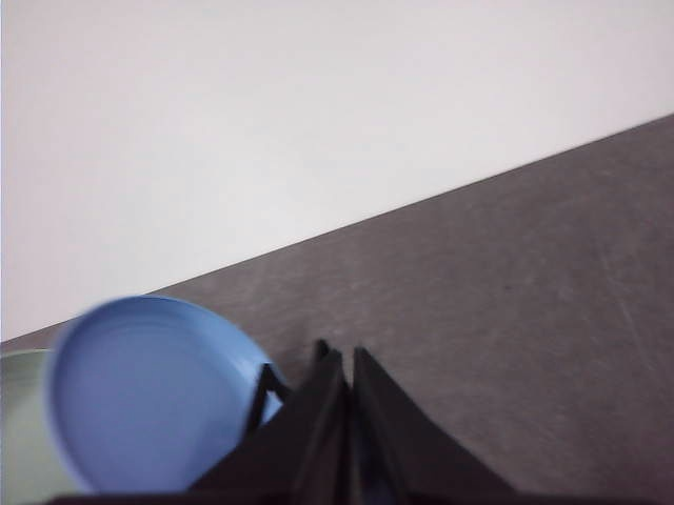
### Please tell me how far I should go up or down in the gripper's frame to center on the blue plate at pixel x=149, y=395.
Down: 15.7 cm.

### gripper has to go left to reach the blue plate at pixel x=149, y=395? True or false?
True.

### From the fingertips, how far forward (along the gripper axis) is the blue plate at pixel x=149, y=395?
19.0 cm.

